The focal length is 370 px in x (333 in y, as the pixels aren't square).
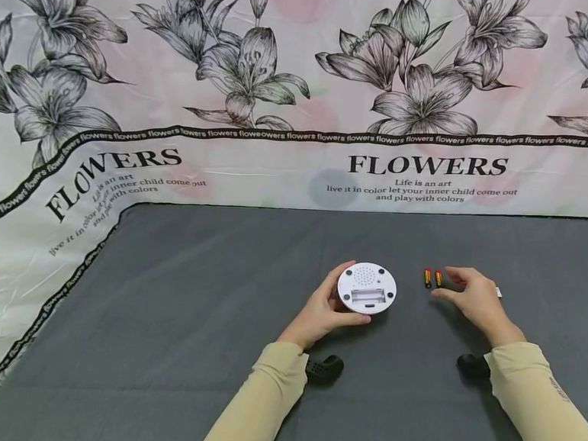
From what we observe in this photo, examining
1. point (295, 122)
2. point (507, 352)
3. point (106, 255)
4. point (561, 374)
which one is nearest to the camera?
point (507, 352)

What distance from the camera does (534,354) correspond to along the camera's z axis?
0.407 meters

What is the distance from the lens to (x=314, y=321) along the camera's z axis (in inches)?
20.25

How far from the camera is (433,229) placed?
73.7 cm

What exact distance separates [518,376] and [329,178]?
0.493 m

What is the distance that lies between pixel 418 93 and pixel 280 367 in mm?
504

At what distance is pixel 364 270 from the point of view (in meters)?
0.563

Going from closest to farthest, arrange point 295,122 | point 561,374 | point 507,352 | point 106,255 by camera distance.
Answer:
point 507,352 < point 561,374 < point 295,122 < point 106,255

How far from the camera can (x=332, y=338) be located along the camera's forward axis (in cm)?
57.0

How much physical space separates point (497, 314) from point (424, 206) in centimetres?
33.5

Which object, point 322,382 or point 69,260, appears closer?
point 322,382

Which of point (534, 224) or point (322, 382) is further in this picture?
point (534, 224)

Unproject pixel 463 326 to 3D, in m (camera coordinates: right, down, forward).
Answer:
(0.265, 0.183, 0.545)

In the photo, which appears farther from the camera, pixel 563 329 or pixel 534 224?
pixel 534 224

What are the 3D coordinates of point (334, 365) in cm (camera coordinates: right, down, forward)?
(5.7, 22.1, 50.0)

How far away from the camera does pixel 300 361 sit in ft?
1.597

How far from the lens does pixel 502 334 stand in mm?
447

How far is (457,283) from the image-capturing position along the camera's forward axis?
0.598m

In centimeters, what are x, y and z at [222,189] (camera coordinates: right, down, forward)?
(-14.5, -7.1, 80.5)

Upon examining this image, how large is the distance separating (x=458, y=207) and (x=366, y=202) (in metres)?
0.195

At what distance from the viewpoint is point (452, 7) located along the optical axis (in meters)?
0.507

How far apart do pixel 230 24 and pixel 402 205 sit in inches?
18.51

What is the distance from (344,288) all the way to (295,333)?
103 millimetres
